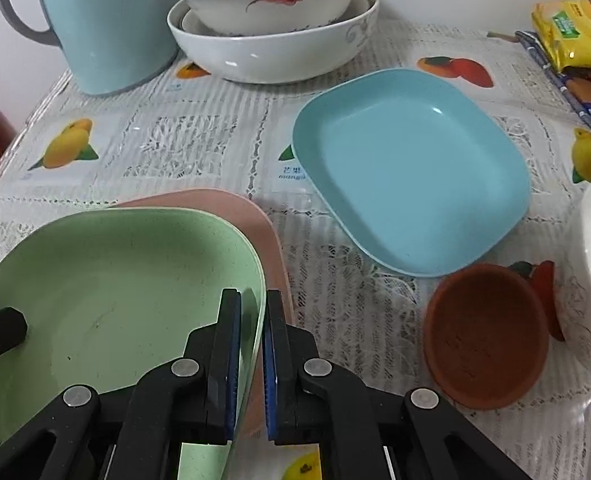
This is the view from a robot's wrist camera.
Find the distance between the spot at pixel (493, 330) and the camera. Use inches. 6.2 inches
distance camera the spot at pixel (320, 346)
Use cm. 17.3 centimetres
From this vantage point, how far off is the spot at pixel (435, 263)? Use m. 0.182 metres
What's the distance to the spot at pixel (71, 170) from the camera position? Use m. 0.246 metres
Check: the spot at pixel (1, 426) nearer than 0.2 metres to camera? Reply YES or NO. YES
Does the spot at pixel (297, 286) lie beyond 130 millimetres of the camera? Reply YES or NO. YES
